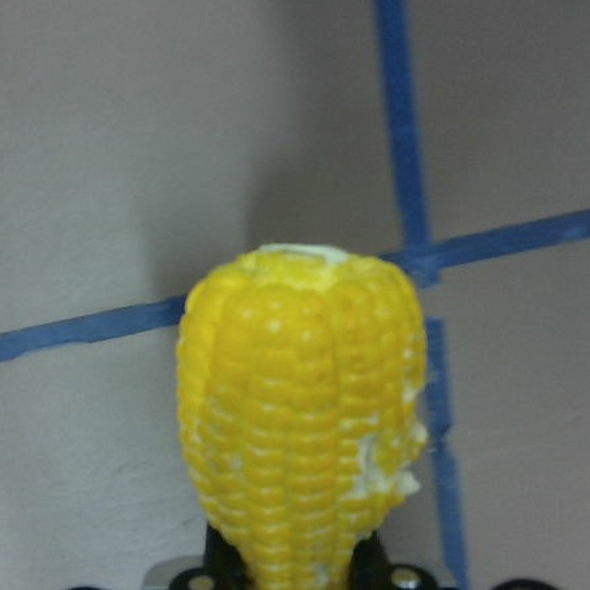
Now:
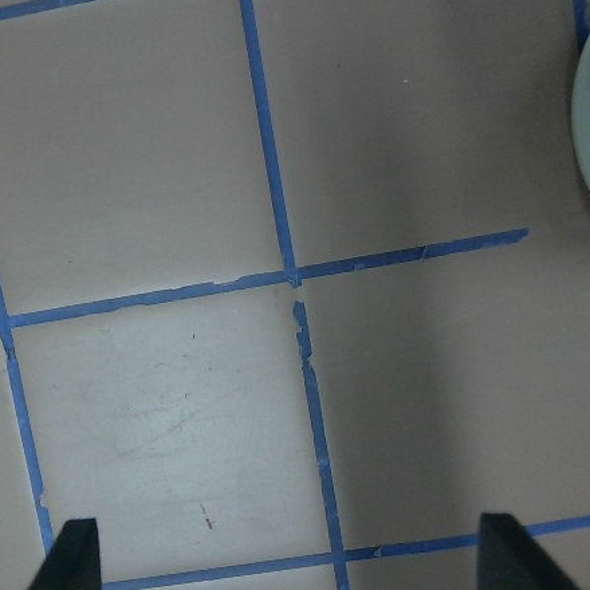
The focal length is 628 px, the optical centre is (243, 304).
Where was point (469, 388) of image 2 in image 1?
out of view
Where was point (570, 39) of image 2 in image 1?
out of view
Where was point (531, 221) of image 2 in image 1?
out of view
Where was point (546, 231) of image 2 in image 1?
out of view
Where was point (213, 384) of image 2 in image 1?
hidden
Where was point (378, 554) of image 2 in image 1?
out of view
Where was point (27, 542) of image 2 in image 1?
out of view
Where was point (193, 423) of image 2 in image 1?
hidden
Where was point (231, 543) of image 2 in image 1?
out of view
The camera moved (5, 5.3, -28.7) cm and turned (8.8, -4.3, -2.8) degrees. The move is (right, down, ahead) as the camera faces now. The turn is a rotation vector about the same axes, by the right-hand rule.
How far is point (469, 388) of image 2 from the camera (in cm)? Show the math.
Same point in image 1: out of view, so can't triangulate
Depth ≈ 50.1 cm
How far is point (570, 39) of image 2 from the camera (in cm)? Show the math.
Same point in image 1: out of view, so can't triangulate
Depth ≈ 46.1 cm
